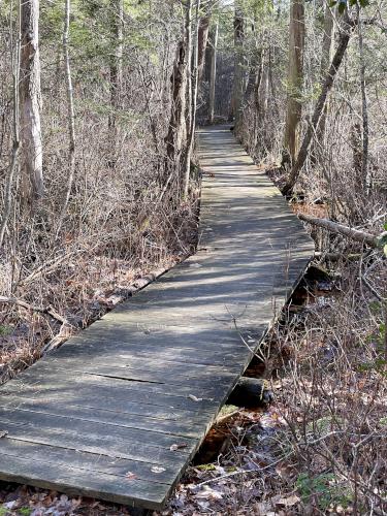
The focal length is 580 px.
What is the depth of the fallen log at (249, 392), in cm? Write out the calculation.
Endpoints: (227, 398), (271, 398)
Actual size: about 34.6 cm
Size in pixels = 271 - 227 = 44 px
Depth = focal length * actual size / size in pixels = 580 * 34.6 / 44 = 456.1 cm
